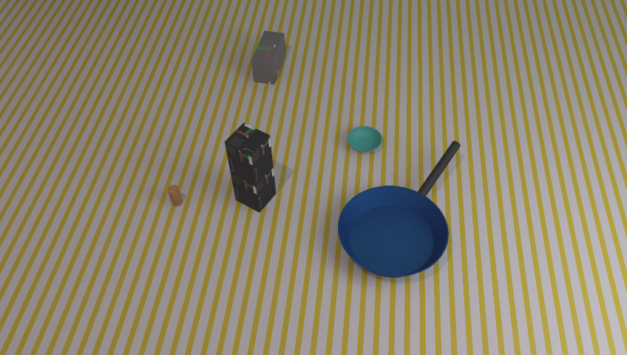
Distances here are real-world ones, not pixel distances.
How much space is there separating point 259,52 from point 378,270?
71.5 cm

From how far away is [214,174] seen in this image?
1.469m

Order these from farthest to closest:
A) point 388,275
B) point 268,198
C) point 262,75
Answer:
point 262,75, point 268,198, point 388,275

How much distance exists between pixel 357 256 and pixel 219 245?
308 millimetres

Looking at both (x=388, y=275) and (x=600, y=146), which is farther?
(x=600, y=146)

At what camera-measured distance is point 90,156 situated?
4.970 feet

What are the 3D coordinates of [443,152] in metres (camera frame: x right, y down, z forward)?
(0.325, -0.062, 1.501)

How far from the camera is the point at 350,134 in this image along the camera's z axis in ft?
4.978

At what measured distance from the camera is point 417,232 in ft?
4.403

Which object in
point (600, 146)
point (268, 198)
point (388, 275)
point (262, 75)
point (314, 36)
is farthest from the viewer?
point (314, 36)

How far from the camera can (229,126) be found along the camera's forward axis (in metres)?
1.575

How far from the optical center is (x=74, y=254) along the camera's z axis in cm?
132.7

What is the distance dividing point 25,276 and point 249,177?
1.729 ft

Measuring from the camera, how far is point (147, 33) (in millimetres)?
1839

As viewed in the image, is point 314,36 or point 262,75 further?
point 314,36

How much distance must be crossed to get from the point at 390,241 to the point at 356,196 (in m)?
0.126

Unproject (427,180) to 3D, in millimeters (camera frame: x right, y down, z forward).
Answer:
(263, 6, 1378)

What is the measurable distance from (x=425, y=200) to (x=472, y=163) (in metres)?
0.204

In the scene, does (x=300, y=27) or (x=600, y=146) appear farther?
(x=300, y=27)

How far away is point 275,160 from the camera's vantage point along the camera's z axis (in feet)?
4.900

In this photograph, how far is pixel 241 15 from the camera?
6.208 ft

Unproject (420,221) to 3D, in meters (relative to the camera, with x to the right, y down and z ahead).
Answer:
(0.243, 0.100, 1.361)

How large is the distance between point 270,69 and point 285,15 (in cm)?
32.9
